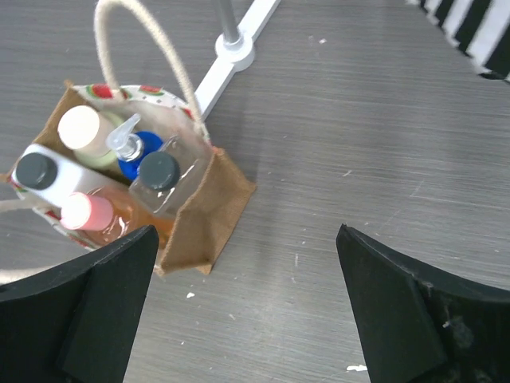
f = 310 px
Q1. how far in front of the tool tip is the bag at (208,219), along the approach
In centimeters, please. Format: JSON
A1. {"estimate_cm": 12.9}

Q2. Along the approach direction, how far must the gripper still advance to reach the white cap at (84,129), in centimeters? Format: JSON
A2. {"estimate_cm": 17.9}

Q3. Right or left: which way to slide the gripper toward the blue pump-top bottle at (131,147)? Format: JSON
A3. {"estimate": "left"}

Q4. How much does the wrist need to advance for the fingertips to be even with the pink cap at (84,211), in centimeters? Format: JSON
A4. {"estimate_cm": 6.9}

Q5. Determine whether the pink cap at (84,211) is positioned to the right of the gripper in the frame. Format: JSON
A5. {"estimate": false}

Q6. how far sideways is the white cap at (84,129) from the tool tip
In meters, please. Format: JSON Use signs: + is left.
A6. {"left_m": 0.173}

